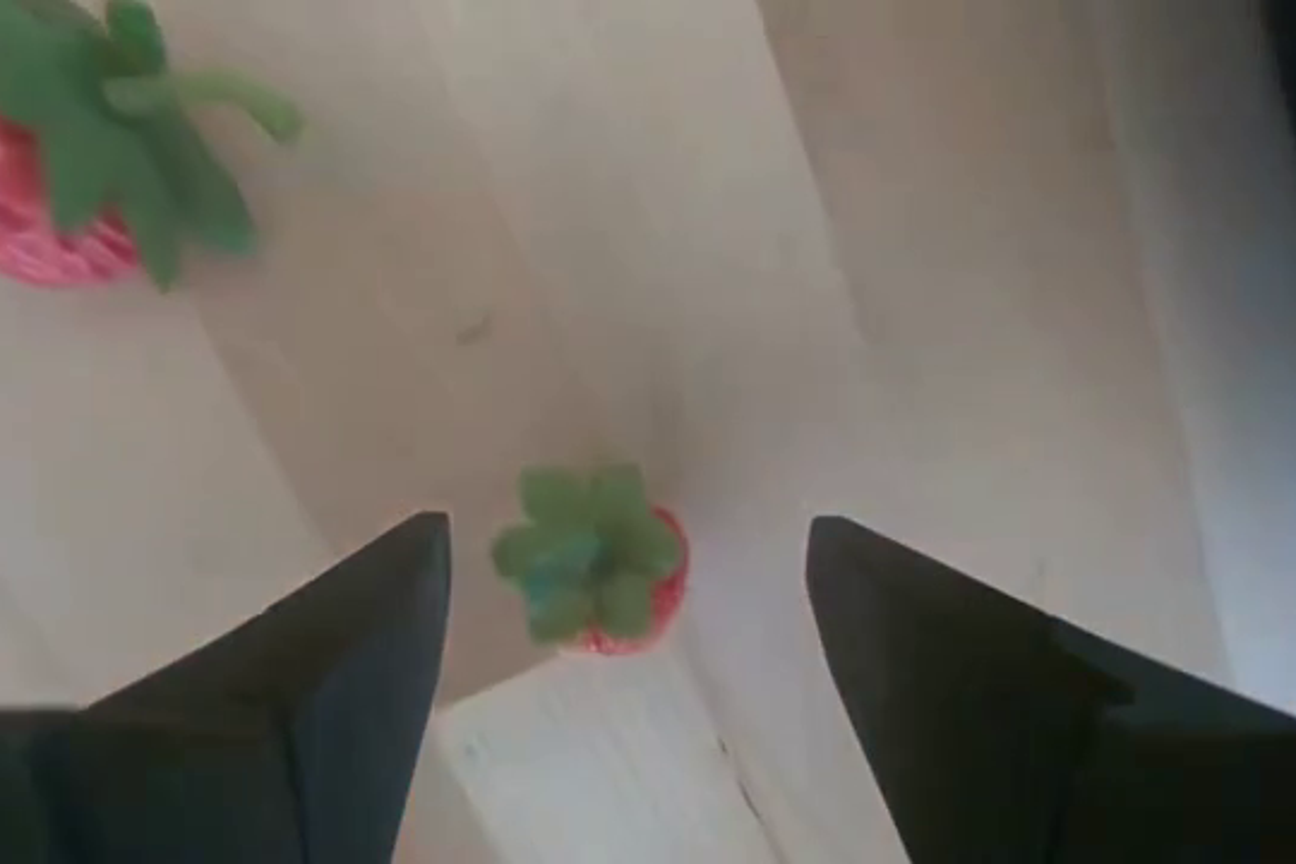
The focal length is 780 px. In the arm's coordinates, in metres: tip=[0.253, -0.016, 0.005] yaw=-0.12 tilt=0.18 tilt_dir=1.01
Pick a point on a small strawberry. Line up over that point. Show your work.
Small strawberry: at (598, 558)
Where the gripper would land: (638, 551)
Gap right in the image ≈ -0.006 m
Gap up in the image ≈ -0.002 m
Image right, in the arm's axes = (cos(yaw), sin(yaw)) = (cos(-0.12), sin(-0.12)) = (0.993, -0.120)
Image up, in the arm's axes = (-sin(yaw), cos(yaw)) = (0.120, 0.993)
Move = gap right * image right + gap up * image up = -0.006 * (0.993, -0.120) + (-0.002) * (0.120, 0.993) = (-0.006, -0.001) m
New position = tip + move = (0.253, -0.016) + (-0.006, -0.001) = (0.247, -0.017) m
Length of the move = sqrt((-0.006)^2 + (-0.001)^2) = 0.006 m
Lined up before moving (within 0.02 m)? 0.006 < 0.02, so yes
